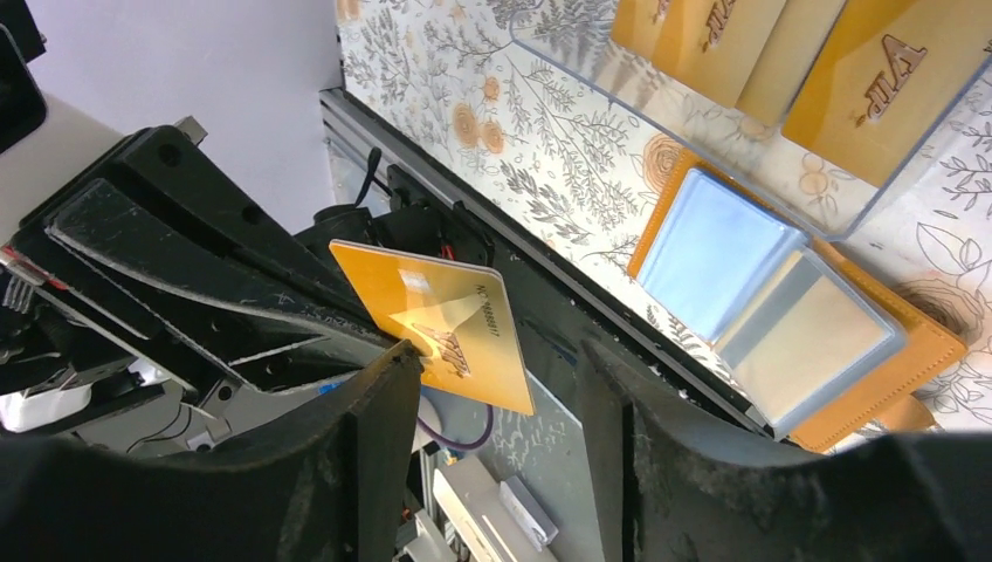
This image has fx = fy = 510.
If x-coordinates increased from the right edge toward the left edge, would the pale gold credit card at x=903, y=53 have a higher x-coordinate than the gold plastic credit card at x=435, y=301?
no

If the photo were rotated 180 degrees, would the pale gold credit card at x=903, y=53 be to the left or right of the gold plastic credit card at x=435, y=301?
left

